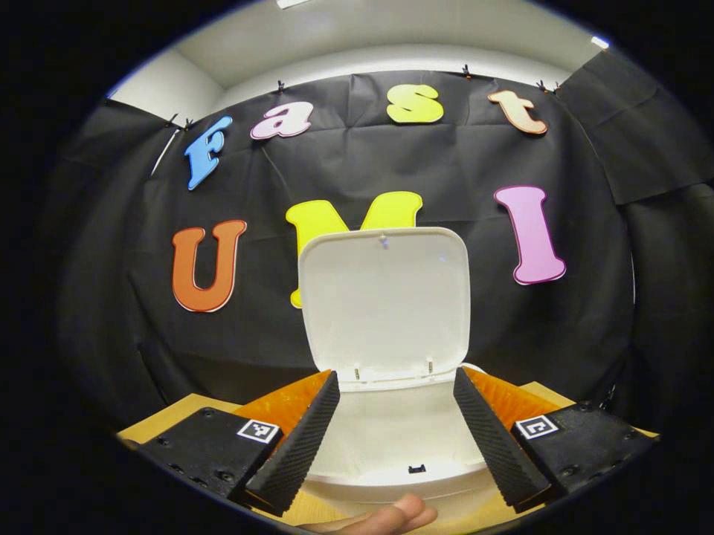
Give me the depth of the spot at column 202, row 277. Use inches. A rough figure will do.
22 inches
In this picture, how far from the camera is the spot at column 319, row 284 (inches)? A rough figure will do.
10 inches
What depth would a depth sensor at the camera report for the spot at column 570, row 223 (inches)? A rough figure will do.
18 inches
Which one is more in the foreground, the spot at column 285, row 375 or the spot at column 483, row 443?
the spot at column 483, row 443
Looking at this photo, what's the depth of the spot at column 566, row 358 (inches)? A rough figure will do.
16 inches
